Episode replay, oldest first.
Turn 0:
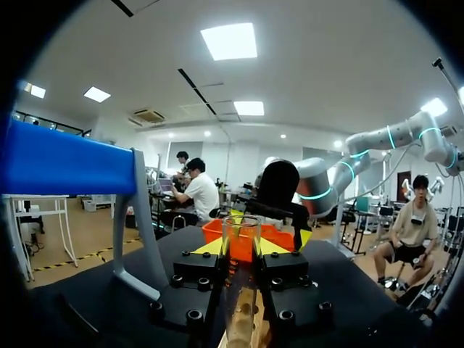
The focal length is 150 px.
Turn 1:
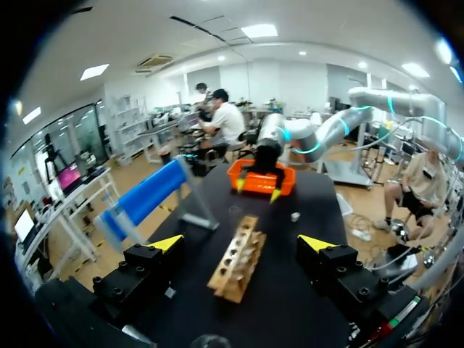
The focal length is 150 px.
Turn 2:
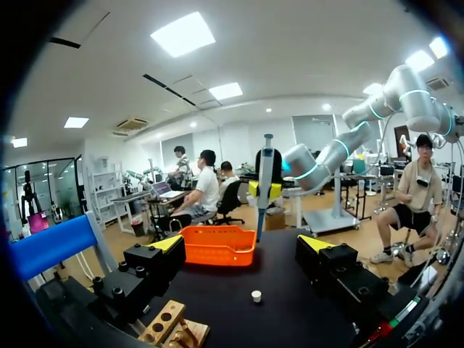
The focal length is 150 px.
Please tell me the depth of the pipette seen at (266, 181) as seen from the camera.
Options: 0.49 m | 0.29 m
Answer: 0.29 m
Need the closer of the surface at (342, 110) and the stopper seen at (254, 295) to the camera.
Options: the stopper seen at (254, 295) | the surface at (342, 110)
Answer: the stopper seen at (254, 295)
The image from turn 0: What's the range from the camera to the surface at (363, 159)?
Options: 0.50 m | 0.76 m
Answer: 0.50 m
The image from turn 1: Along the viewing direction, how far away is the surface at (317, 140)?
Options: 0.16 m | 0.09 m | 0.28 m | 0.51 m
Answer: 0.51 m
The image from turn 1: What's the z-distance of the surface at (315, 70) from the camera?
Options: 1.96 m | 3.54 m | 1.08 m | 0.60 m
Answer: 3.54 m
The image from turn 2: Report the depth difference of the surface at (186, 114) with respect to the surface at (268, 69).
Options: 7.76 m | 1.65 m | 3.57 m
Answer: 1.65 m
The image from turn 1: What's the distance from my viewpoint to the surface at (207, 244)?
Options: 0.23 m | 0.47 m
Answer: 0.47 m
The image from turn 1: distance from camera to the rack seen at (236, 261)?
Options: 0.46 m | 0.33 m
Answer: 0.33 m
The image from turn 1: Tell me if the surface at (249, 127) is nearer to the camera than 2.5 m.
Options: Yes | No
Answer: No
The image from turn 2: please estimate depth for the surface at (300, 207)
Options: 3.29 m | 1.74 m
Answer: 1.74 m
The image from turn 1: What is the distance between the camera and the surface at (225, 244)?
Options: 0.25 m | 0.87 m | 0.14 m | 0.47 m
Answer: 0.47 m
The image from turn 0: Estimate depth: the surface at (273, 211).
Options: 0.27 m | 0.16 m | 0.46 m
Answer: 0.27 m
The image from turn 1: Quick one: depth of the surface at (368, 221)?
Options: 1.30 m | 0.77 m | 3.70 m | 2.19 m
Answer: 1.30 m
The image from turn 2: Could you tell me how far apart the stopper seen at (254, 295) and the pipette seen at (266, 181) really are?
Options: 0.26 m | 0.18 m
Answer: 0.26 m
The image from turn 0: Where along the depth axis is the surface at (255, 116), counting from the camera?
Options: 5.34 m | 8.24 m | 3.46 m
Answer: 3.46 m
